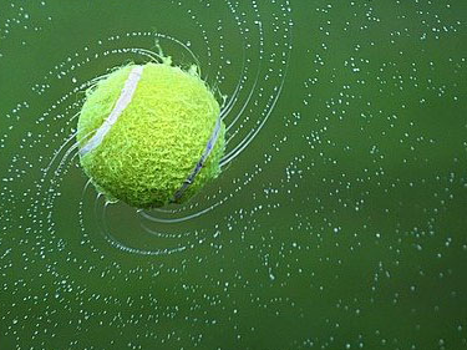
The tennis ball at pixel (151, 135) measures 6.6 cm across.
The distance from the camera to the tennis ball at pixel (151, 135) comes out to 51.2 cm.
